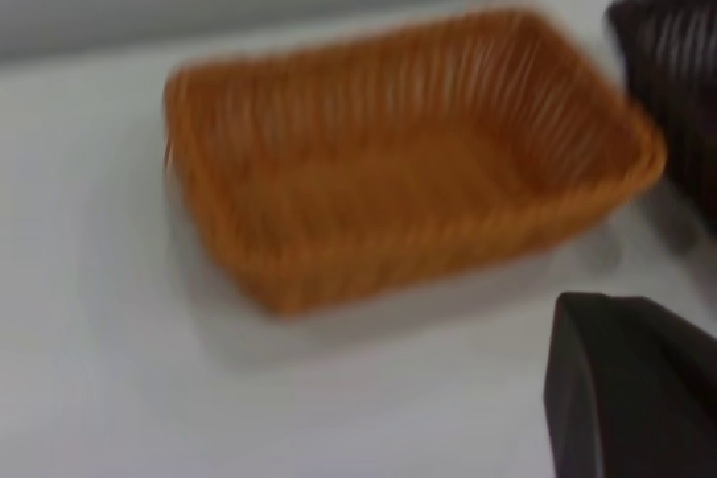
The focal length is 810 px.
Without touching the camera, which way should the black basket at <667, 16> be moved sideways so that it's centred horizontally in the frame?
=> left
which way does the black basket at <667, 16> need to move to get to the brown basket at <367, 167>? left or right?
=> left
To get the brown basket at <367, 167> onto the black basket at <667, 16>, is the required image direction down or up?
=> up
